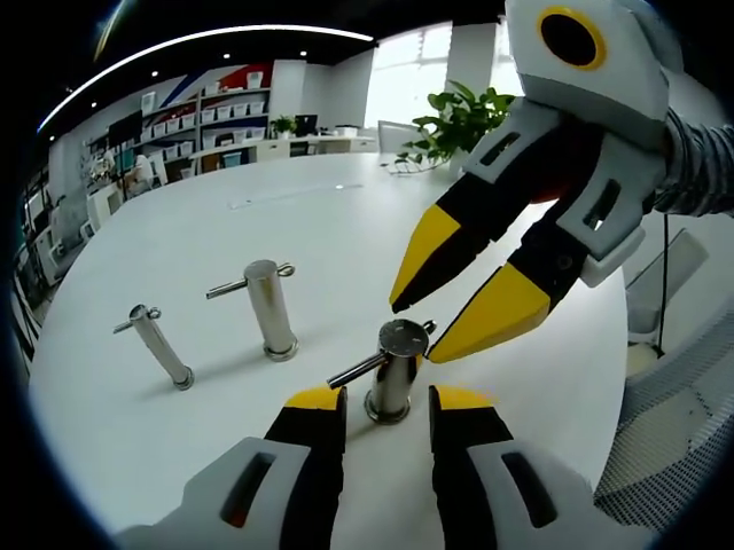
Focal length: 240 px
is the spot at pixel (381, 285) more distant from the lens than the spot at pixel (319, 151)
Answer:
No
how about the spot at pixel (298, 362), is it farther than 0.08 m from the camera
Answer:
Yes
distance from camera to the spot at pixel (353, 128) (metres)? Digits only.
Answer:
3.194
